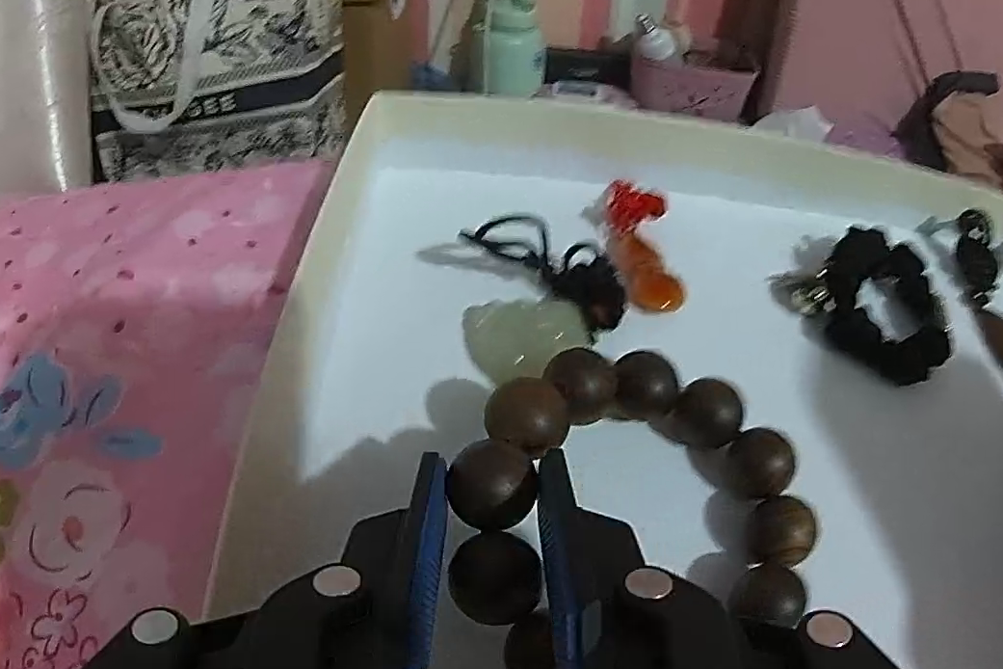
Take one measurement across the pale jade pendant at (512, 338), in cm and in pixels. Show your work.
True size: about 3.5 cm
Opposite edges: (465, 350), (584, 322)
Size in pixels = sqrt((584 - 465)^2 + (350 - 322)^2) = 122 px
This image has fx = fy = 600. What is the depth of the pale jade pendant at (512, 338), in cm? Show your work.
Depth = focal length * true size / size in pixels = 600 * 3.5 / 122 = 17.2 cm
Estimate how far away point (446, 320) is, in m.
0.179
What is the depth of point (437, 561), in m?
0.094
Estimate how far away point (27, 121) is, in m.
0.299
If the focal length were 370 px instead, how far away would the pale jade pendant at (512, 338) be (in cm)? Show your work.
Depth = focal length * true size / size in pixels = 370 * 3.5 / 122 = 10.6 cm
